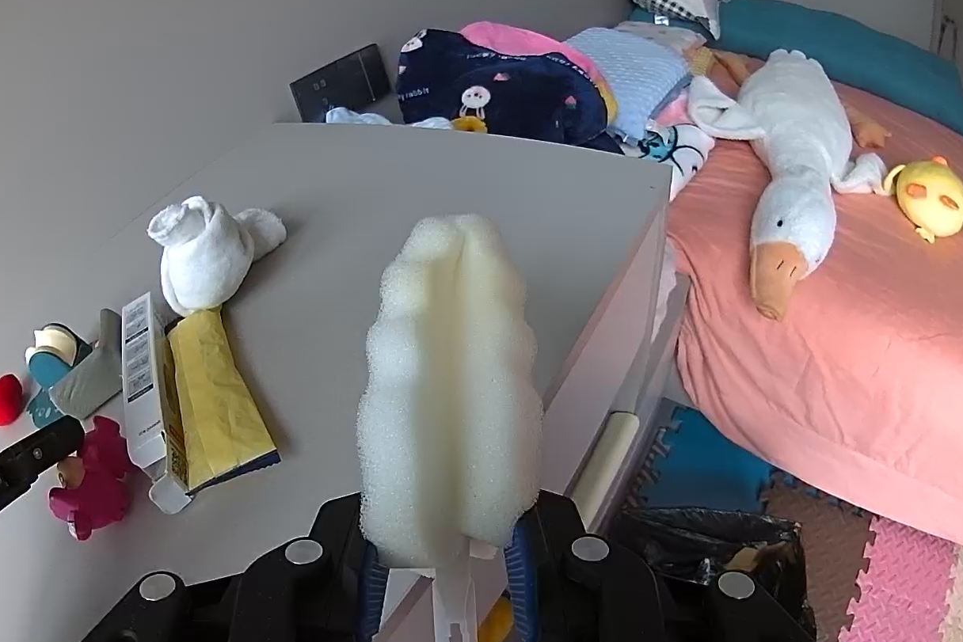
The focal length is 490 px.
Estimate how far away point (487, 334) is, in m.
0.099
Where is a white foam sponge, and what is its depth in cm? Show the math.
Pixel: (450, 407)
Edges: (365, 391), (535, 391)
Span in the image = 535 - 365 = 170 px
True span ≈ 3.4 cm
Distance from the camera = focal length × true span / span in the image = 490 × 3.4 / 170 = 9.8 cm
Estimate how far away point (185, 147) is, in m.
0.483
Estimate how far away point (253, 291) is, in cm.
30.8
